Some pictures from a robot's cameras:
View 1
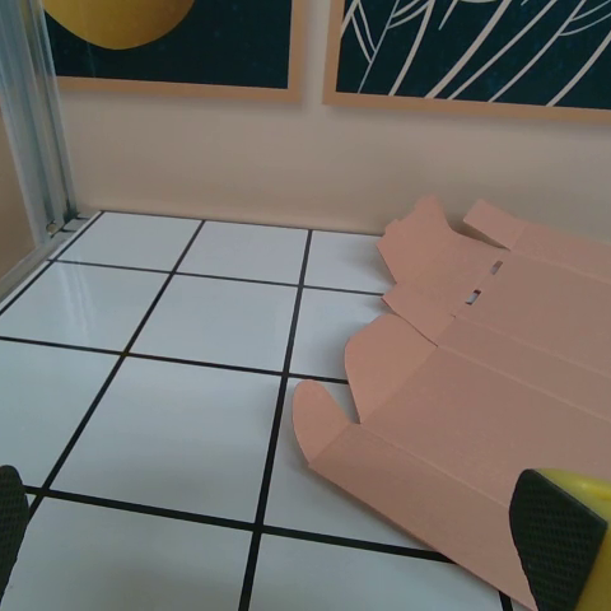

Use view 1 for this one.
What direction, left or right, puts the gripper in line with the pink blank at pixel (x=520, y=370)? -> For the pink blank at pixel (x=520, y=370), it's right.
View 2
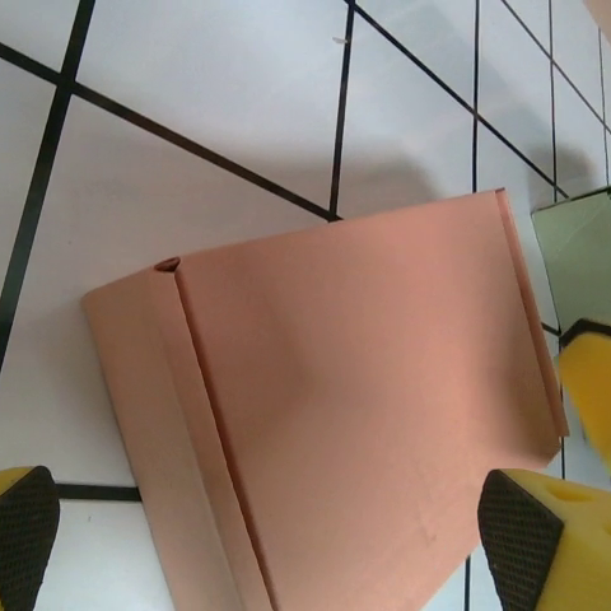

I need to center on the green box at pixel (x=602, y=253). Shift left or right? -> Right for the green box at pixel (x=602, y=253).
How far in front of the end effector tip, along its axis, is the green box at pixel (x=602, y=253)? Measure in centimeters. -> It's 19.5 cm.
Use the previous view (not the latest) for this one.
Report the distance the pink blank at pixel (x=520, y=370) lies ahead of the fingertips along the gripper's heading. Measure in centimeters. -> 18.7 cm in the pointing direction.
